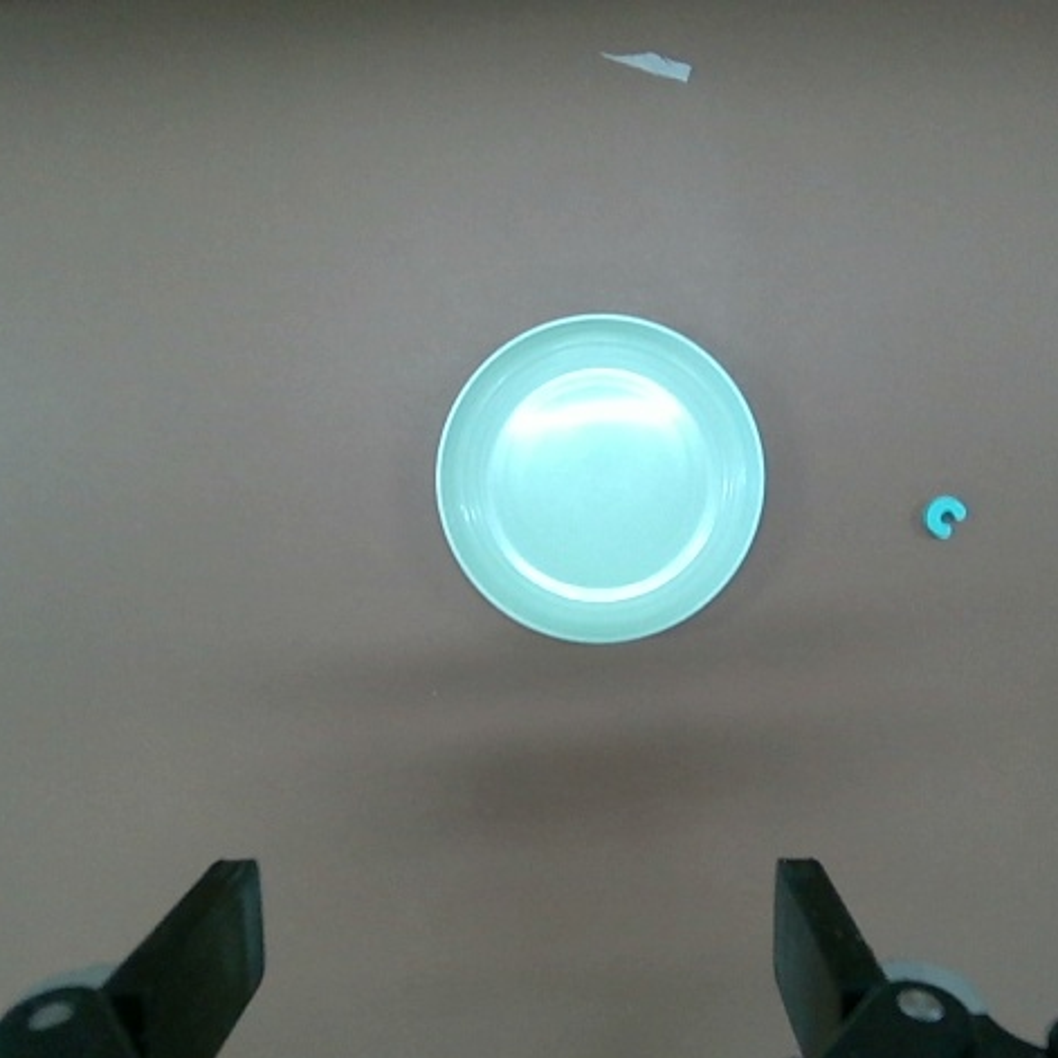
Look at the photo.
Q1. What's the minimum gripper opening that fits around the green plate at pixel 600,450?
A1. about 19.7 centimetres

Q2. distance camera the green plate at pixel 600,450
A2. about 54.3 centimetres

